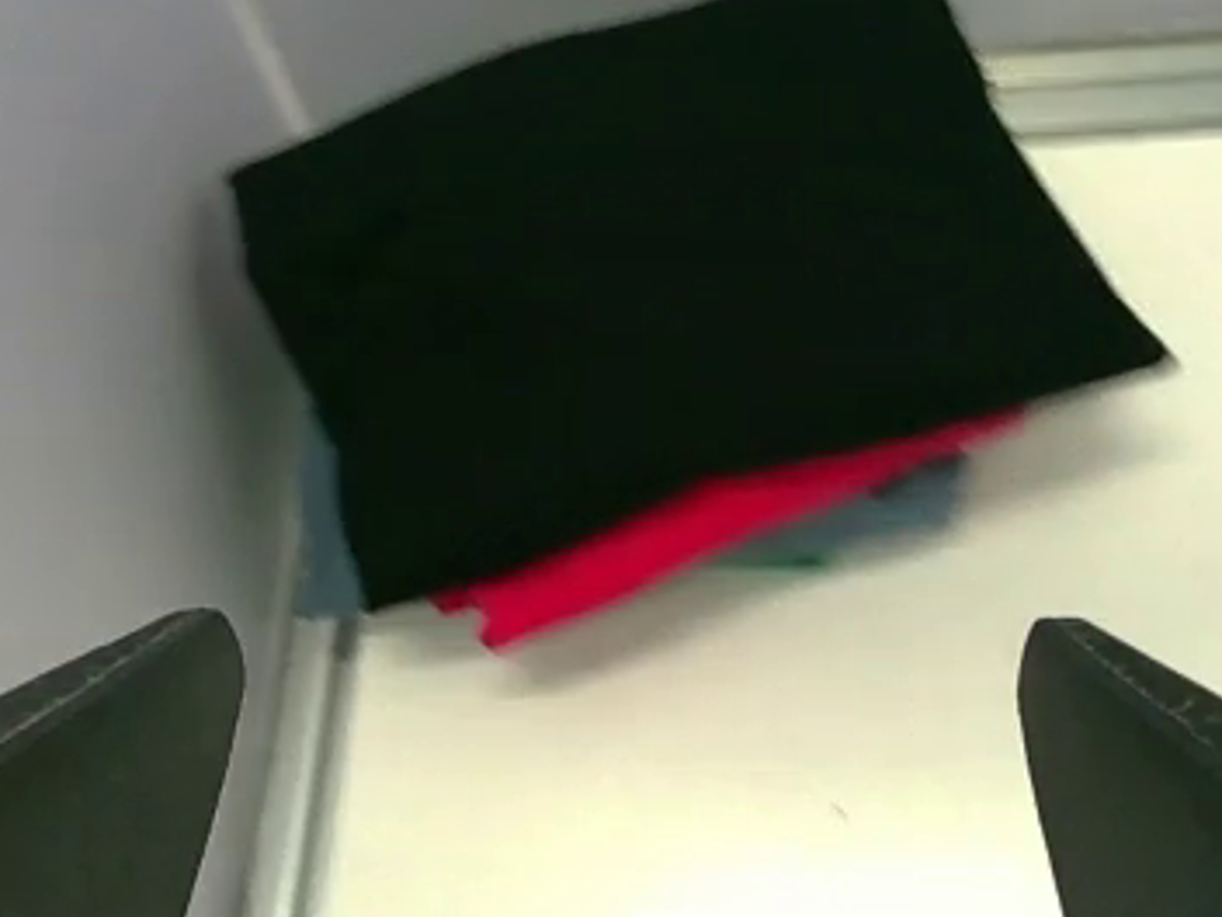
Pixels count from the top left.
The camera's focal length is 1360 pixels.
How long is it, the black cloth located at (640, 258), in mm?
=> 280 millimeters
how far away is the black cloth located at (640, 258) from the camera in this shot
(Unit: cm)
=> 50.6 centimeters
